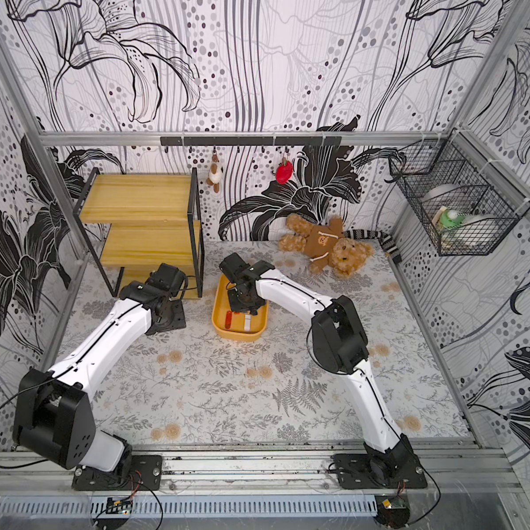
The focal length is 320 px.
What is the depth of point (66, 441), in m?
0.42
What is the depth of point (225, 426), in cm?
82.2
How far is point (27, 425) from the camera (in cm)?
43.6
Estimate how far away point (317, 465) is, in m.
0.77
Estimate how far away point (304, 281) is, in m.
1.12
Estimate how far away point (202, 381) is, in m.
0.90
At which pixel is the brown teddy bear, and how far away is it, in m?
(325, 245), 1.117 m
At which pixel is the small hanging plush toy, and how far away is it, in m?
(214, 178), 0.960 m
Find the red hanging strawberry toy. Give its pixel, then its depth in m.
(283, 172), 0.961 m
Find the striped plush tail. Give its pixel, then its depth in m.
(388, 243), 1.227 m
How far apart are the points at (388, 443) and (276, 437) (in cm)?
26.2
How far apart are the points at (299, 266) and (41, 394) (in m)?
0.91
